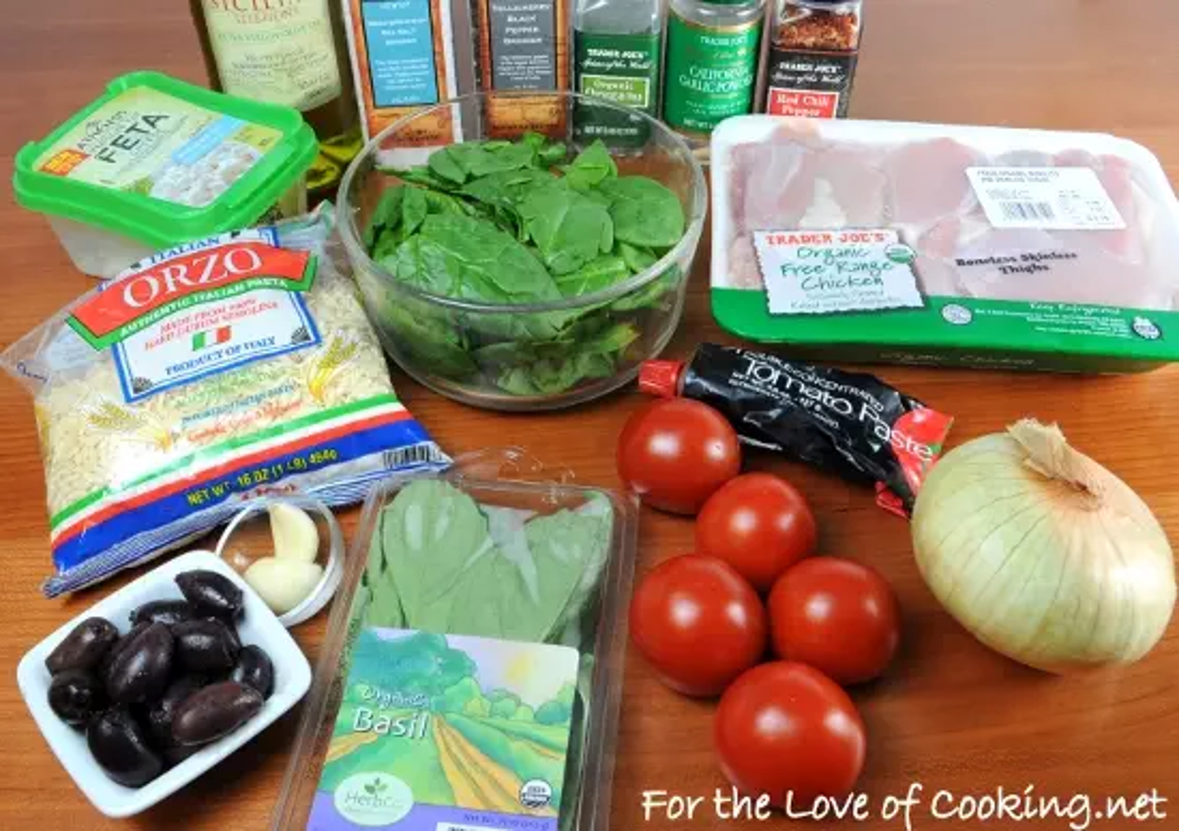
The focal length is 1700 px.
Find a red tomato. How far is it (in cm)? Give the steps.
Location: (789, 735)
Endpoints: (721, 699), (858, 772)
Span in pixels = √((858 − 721)² + (772 − 699)²) = 155 px
True span ≈ 5.7 cm
Depth = focal length × true span ÷ span in pixels = 1700 × 5.7 ÷ 155 = 62.5 cm
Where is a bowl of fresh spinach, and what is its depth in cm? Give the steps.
Location: (524, 247)
Endpoints: (348, 255), (699, 234)
Span in pixels = √((699 − 348)² + (255 − 234)²) = 352 px
True span ≈ 15.7 cm
Depth = focal length × true span ÷ span in pixels = 1700 × 15.7 ÷ 352 = 75.8 cm
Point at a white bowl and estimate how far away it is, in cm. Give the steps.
Location: (121, 617)
Endpoints: (52, 748), (277, 622)
Span in pixels = √((277 − 52)² + (748 − 622)²) = 258 px
True span ≈ 9.7 cm
Depth = focal length × true span ÷ span in pixels = 1700 × 9.7 ÷ 258 = 63.9 cm
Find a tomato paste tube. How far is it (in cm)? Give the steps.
Location: (813, 416)
Endpoints: (648, 360), (935, 459)
Span in pixels = √((935 − 648)² + (459 − 360)²) = 304 px
True span ≈ 13.1 cm
Depth = focal length × true span ÷ span in pixels = 1700 × 13.1 ÷ 304 = 73.3 cm
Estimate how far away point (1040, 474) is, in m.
0.643
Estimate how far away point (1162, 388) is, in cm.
78.7
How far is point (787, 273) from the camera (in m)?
0.789
